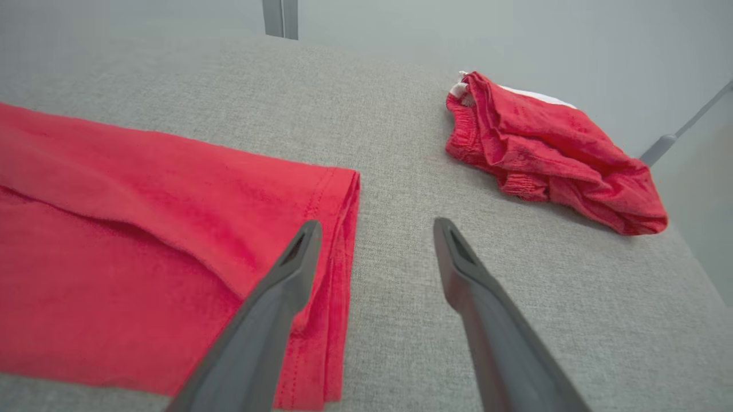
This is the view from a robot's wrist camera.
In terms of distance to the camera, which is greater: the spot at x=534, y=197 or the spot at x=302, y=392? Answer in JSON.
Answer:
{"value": "spot at x=534, y=197"}
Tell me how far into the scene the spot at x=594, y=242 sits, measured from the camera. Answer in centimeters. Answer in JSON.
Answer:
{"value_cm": 20.6}
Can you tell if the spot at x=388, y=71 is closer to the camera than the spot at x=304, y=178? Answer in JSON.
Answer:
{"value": false}
